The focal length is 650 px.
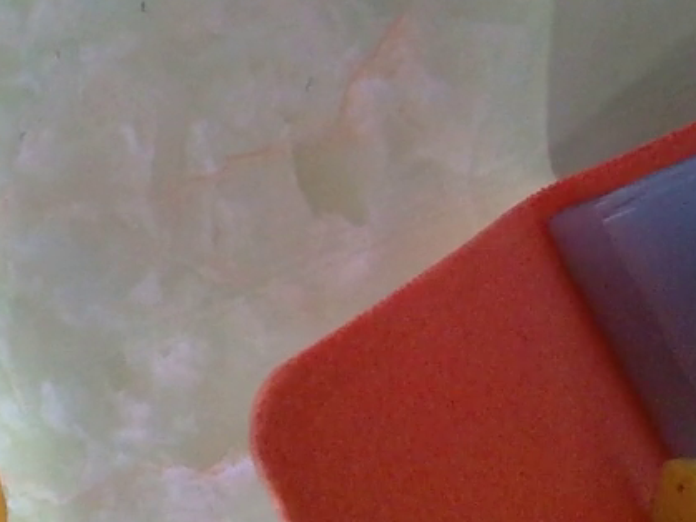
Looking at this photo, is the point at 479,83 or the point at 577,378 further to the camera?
the point at 479,83

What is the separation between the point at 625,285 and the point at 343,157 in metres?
0.057

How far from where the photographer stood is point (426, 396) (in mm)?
71

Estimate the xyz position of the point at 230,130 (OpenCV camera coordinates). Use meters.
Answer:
(-0.025, -0.028, 0.137)

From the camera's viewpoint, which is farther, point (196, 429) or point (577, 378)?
point (196, 429)

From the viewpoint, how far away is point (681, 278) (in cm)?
9.2

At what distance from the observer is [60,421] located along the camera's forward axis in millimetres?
182

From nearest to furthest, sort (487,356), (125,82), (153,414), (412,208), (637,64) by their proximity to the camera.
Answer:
(487,356)
(637,64)
(412,208)
(125,82)
(153,414)

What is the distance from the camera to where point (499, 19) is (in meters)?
0.110

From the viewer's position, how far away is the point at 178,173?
0.145 metres

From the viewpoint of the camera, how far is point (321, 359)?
0.210 ft

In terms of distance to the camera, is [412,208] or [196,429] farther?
[196,429]

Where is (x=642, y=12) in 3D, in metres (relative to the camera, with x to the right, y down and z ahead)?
(0.045, -0.038, 0.101)

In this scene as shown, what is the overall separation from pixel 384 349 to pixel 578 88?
0.207ft

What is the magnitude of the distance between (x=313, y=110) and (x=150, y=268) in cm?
5.8

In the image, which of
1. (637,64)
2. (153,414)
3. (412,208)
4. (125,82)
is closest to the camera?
(637,64)

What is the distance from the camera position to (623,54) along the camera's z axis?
103mm

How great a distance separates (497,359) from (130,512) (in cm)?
13.7

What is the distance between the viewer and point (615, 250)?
9.5 cm

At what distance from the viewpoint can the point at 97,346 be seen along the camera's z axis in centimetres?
16.8

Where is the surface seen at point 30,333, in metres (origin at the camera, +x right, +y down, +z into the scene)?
(-0.089, 0.020, 0.179)

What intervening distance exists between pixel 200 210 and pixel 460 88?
0.208 feet

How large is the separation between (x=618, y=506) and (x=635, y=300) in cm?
2.9
